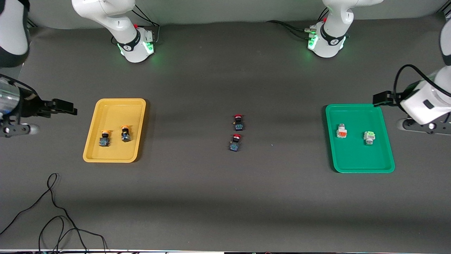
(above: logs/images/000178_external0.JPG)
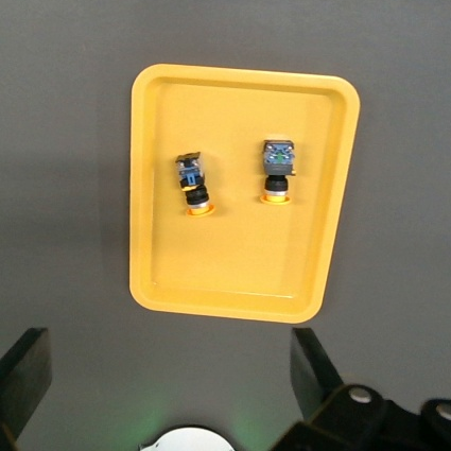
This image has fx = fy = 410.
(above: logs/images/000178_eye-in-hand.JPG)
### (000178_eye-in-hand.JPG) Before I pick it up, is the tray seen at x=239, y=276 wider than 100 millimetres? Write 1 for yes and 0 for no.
1

